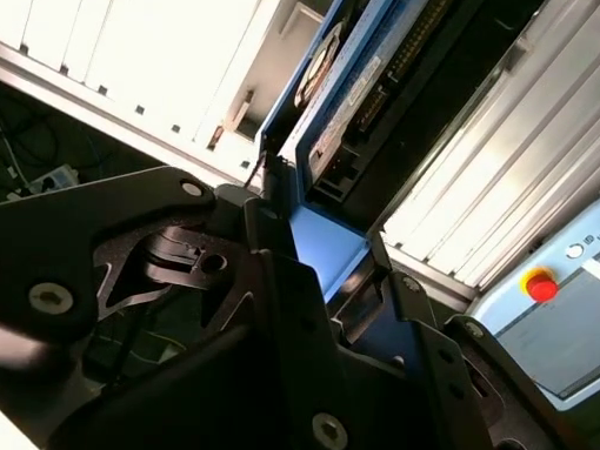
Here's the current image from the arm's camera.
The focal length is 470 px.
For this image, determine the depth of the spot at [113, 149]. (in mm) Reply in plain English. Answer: The z-distance from the camera to the spot at [113, 149] is 1309 mm.
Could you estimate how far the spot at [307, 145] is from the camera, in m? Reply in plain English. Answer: Along the camera's viewing axis, the spot at [307, 145] is 0.153 m out.
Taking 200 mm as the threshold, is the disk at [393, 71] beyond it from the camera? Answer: no
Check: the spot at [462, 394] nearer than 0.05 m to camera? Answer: no
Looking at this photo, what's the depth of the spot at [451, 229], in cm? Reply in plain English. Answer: The camera is separated from the spot at [451, 229] by 53.1 cm.
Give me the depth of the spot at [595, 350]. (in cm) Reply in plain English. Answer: The spot at [595, 350] sits 57.5 cm from the camera.
